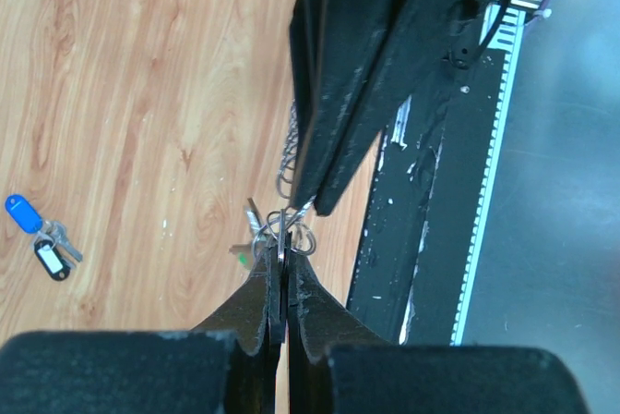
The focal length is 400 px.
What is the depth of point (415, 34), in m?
0.107
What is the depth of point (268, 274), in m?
0.113
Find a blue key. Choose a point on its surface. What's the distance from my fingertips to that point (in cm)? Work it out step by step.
Where the fingertips would meet: at (283, 256), depth ≈ 14.9 cm
Blue key: at (29, 220), depth ≈ 42.4 cm
Ahead = object depth - fingertip depth = 42.4 - 14.9 = 27.5 cm
Right of the fingertips ≈ -27.5 cm
Down from the fingertips ≈ -0.6 cm
Straight-line distance = sqrt(ahead^2 + right^2 + down^2) = sqrt(27.5^2 + (-27.5)^2 + (-0.6)^2) = 38.9 cm
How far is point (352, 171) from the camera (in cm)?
13.8
